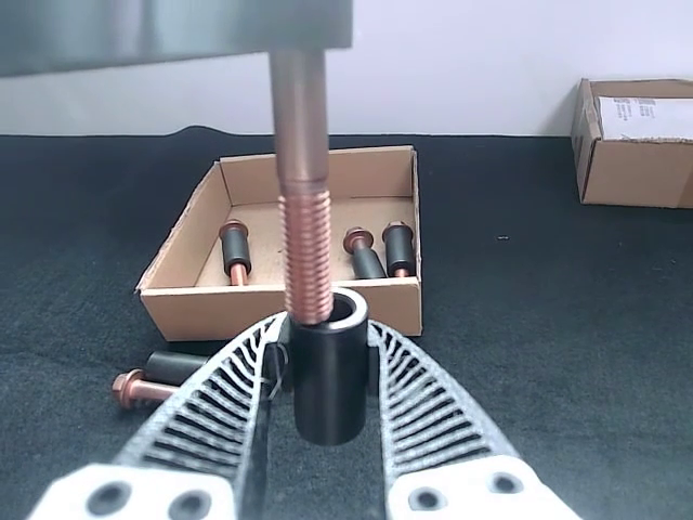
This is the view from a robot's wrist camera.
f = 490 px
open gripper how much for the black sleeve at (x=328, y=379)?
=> I'd estimate 2.0 cm.
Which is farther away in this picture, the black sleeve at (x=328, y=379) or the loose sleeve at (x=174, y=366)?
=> The loose sleeve lies farther out.
